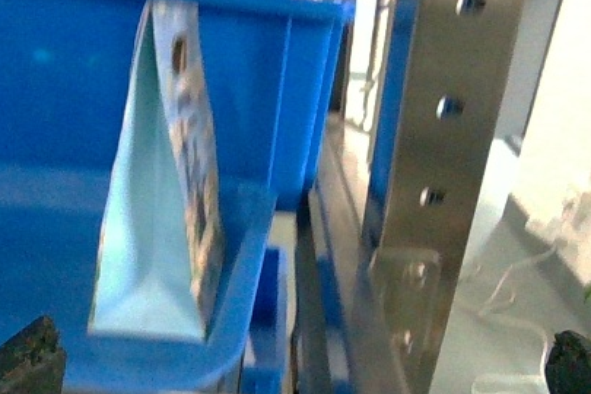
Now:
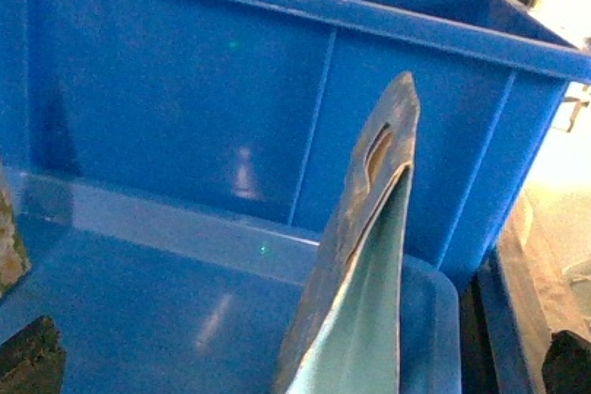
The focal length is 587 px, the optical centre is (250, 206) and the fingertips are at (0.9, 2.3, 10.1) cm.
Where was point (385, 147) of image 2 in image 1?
[182, 53]
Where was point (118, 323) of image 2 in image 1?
out of view
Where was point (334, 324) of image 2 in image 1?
[133, 147]
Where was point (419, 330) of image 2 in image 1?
[246, 221]
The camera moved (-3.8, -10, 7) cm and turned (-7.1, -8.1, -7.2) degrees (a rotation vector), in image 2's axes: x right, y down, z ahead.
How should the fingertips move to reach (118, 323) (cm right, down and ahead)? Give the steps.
In image 1: out of view, so can't triangulate
Depth by eye ≈ 32.5 cm
Right of the camera = (x - centre x) × depth / focal length = (118 - 250) × 32.5 / 587 = -7.3 cm
Down from the camera = (y - centre y) × depth / focal length = (323 - 206) × 32.5 / 587 = 6.5 cm
From the fingertips = (right, down, depth) - fingertips = (-7.3, 6.5, 32.5) - (0.9, 2.3, 10.1) = (-8.2, 4.2, 22.4) cm
Is that point where the fingertips would close? no
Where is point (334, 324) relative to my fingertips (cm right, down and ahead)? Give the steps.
In image 1: (133, 147)
Lens distortion: small
With the camera's turn undone = (133, 147) rotated by (7.1, 8.1, 7.2) degrees = (229, 65)
Shift in y = 65 - 324 = -259 px
Pixels from centre = 65 - 206 = -141 px
Depth = (focal length × move down - pixels from centre × move ahead) / shift = (587 × (-10) - (-141) × 7) / (-259) = (-5870 - (-987)) / (-259) = -4883 / (-259) = 18.9 cm
Right of the camera = (x - centre x) × depth / focal length = (334 - 250) × 18.9 / 587 = 2.7 cm
Down from the camera = (y - centre y) × depth / focal length = (324 - 206) × 18.9 / 587 = 3.8 cm
From the fingertips = (right, down, depth) - fingertips = (2.7, 3.8, 18.9) - (0.9, 2.3, 10.1) = (1.8, 1.5, 8.8) cm
Is that point where the fingertips would close? no
